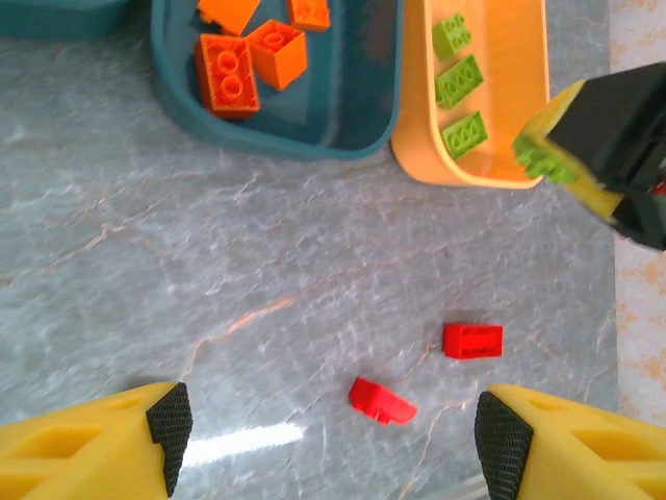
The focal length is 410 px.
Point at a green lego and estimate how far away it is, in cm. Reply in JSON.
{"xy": [452, 35], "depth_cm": 38.5}
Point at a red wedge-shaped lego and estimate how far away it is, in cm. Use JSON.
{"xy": [370, 398], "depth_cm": 31.8}
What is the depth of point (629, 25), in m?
0.64
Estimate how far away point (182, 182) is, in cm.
27.3
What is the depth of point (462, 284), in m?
0.42
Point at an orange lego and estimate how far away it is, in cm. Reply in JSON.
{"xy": [227, 83], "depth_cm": 27.0}
